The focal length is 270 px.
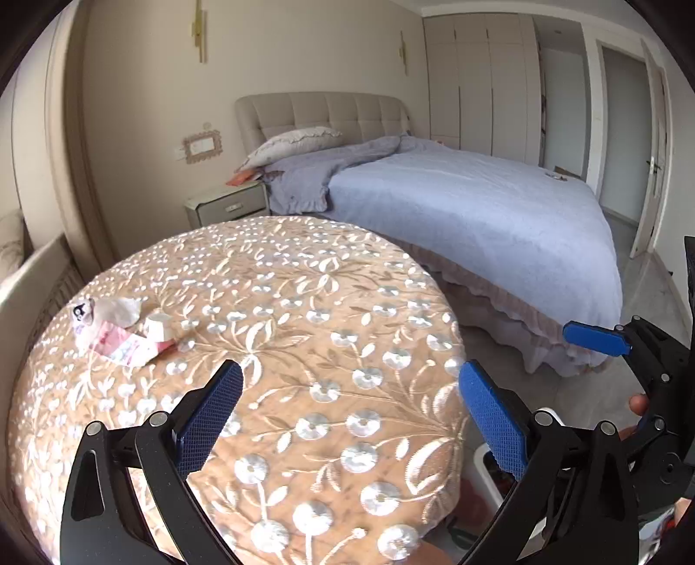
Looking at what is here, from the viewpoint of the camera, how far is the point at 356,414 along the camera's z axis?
185mm

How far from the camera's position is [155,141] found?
1127mm

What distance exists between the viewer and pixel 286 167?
1368 millimetres

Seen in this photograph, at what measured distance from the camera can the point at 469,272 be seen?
80.7cm

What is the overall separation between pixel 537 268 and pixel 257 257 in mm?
706

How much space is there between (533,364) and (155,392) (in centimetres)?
94.7

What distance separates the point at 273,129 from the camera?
156.0 centimetres

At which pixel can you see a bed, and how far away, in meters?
(478, 209), 0.736 meters

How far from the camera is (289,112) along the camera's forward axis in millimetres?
1595

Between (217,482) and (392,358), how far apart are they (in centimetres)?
17.7

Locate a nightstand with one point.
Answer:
(226,207)

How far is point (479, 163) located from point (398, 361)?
1645 mm

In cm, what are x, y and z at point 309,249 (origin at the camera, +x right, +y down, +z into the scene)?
(-6.3, -6.7, 41.9)

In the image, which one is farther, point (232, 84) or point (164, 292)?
point (232, 84)

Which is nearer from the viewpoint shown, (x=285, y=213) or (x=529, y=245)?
(x=529, y=245)

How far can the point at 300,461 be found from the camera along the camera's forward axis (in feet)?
0.509

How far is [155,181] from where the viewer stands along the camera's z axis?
48.86 inches

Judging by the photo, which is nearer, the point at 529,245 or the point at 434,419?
the point at 434,419

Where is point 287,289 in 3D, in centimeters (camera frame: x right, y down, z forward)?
(-7.7, -0.2, 33.0)
